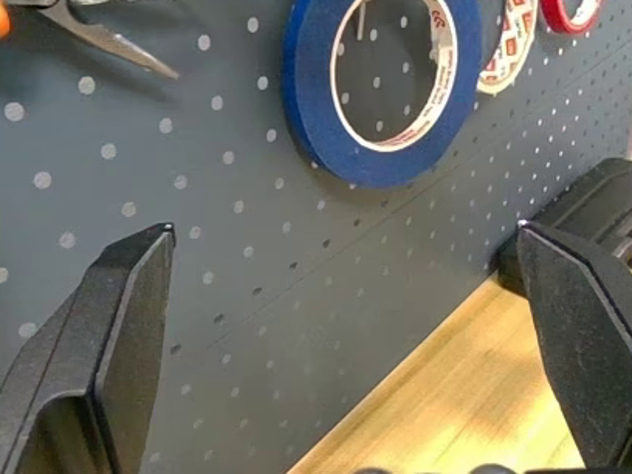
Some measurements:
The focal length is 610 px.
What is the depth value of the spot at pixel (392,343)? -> 40.7 cm
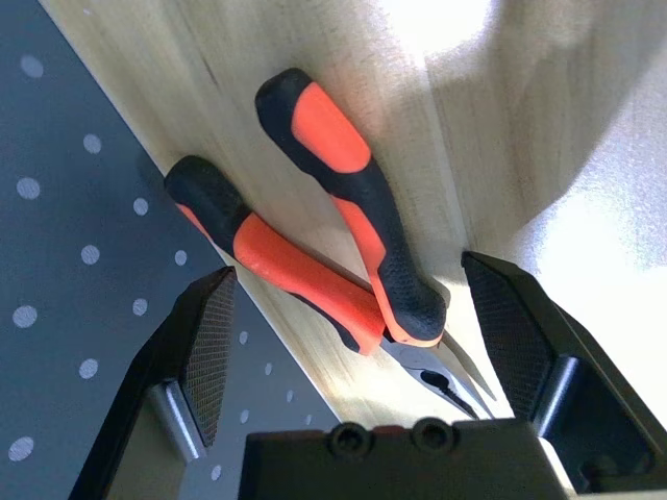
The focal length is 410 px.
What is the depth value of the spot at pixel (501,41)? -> 9.3 cm
